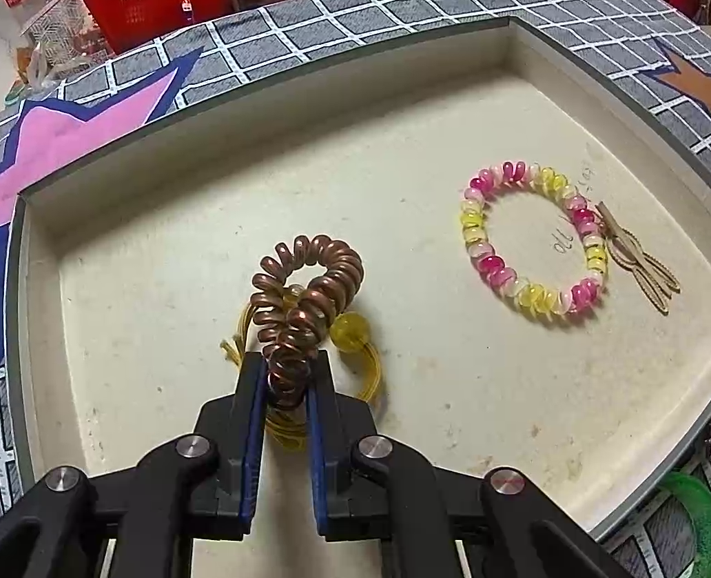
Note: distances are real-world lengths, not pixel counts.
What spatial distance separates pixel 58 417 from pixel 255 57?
0.25 m

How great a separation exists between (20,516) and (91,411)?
95 mm

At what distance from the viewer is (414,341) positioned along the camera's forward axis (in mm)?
144

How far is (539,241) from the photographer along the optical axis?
0.531 feet

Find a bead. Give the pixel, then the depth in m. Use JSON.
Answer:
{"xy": [347, 330], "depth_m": 0.138}

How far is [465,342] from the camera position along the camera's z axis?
143 millimetres

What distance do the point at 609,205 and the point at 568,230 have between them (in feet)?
0.12

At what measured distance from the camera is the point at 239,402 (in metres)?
0.09

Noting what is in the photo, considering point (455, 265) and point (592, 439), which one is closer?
point (592, 439)

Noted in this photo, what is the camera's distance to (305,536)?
114 mm

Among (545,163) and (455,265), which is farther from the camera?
(545,163)

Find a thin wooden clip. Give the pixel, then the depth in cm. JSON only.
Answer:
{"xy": [635, 260], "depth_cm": 15.6}

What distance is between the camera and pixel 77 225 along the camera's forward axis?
0.17 m

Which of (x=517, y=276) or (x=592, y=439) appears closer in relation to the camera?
(x=592, y=439)

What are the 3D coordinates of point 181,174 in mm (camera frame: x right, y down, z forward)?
(-79, -53, 179)

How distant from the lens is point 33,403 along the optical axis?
0.358ft

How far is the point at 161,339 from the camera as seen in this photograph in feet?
0.48

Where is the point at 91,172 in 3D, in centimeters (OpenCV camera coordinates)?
(-11.6, -5.1, 15.7)

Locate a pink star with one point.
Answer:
(63, 156)

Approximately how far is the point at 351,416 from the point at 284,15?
11.82 inches

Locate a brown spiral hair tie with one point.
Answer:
[308,291]

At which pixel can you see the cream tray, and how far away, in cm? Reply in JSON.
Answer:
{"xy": [284, 170], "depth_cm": 18.5}
